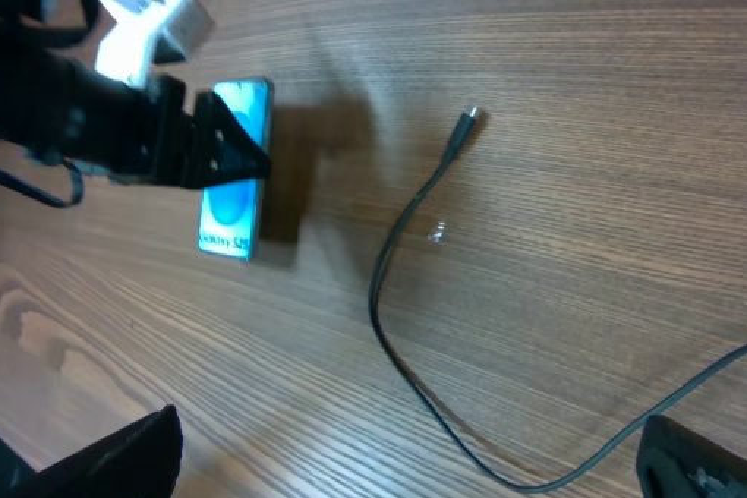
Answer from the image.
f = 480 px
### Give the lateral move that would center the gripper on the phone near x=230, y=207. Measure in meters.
0.146 meters to the left

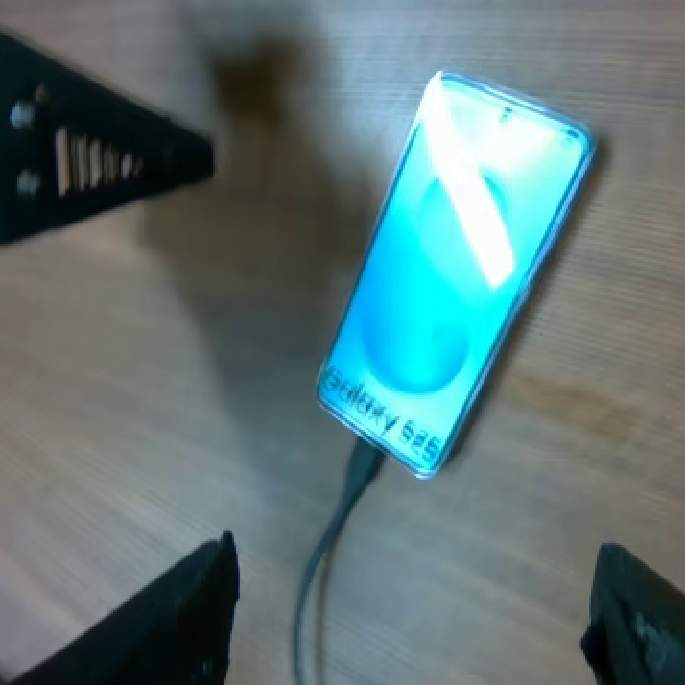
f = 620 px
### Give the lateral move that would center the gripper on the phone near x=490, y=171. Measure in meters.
0.027 meters to the right

